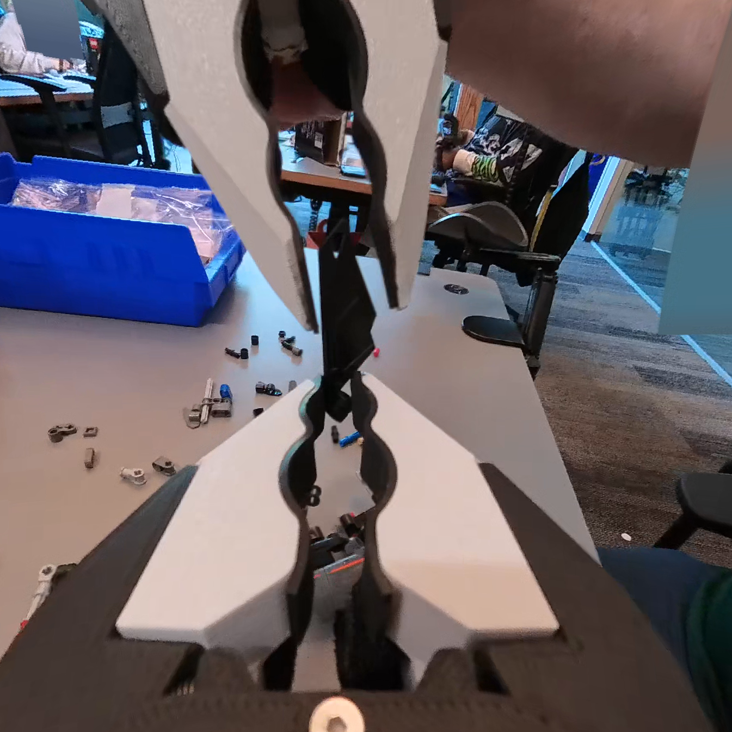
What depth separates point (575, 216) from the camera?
2043 mm

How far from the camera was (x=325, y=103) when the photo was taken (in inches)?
6.92

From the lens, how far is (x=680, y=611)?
32.9 centimetres

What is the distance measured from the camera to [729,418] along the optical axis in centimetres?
190.8

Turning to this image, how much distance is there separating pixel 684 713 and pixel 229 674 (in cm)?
5.7

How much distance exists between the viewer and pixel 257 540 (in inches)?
2.85

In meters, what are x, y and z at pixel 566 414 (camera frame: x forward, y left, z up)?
(1.766, -0.780, -0.210)

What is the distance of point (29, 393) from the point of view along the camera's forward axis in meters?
0.325

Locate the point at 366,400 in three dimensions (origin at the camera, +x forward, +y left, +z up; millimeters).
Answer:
(118, 0, -10)

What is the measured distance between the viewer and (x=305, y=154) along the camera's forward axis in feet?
6.319

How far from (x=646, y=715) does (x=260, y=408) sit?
12.41 inches

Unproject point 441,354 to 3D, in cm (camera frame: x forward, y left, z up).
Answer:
(47.3, -7.6, 0.8)

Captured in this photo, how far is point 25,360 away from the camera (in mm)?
361

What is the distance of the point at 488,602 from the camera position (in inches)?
2.50

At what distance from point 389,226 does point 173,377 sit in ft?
1.014
